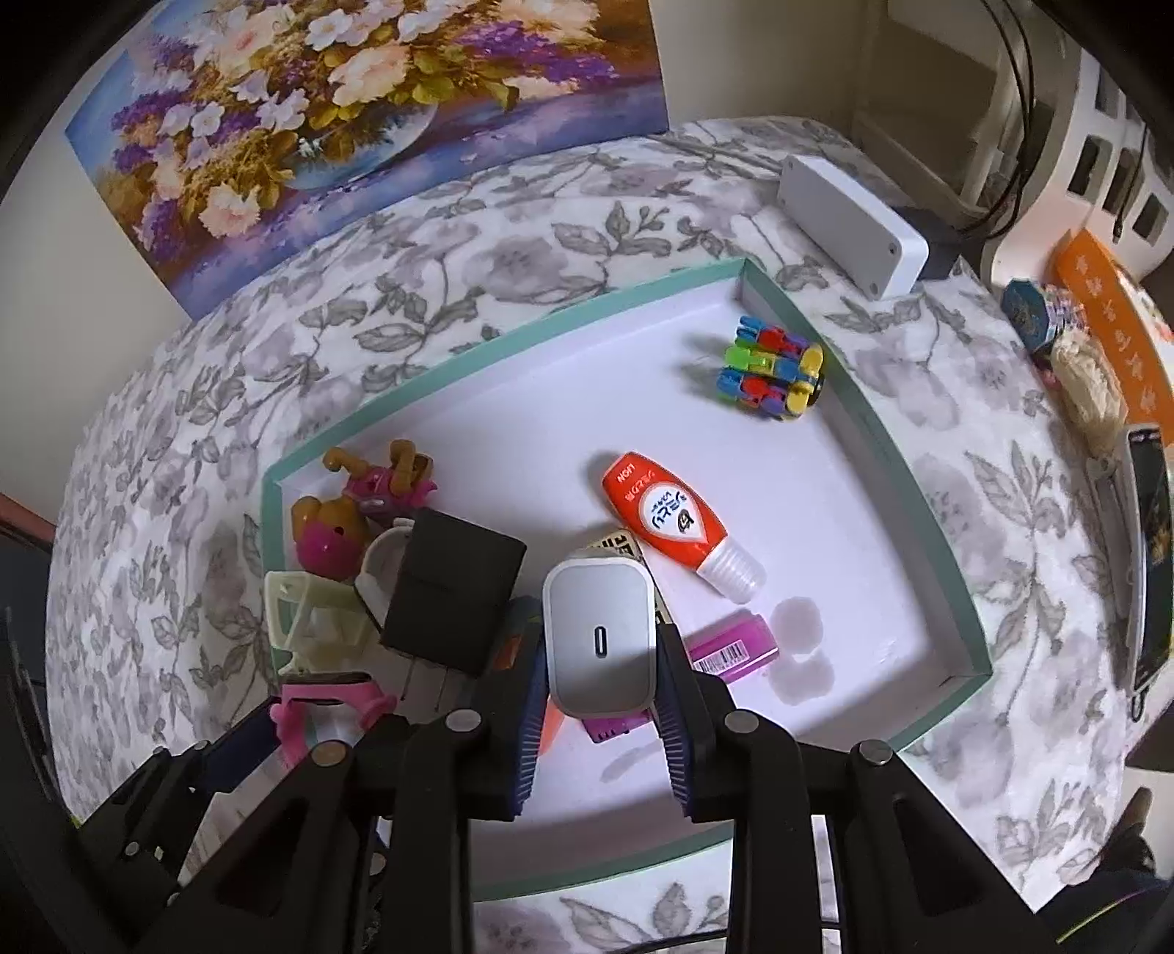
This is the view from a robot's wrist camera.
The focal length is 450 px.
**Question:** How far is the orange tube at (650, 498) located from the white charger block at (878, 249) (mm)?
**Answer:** 200 mm

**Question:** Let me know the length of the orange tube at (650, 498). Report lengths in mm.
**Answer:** 75 mm

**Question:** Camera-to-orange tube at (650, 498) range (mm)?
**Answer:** 170 mm

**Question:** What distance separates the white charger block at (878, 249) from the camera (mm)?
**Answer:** 184 mm

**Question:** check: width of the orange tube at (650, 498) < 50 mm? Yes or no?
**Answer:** yes

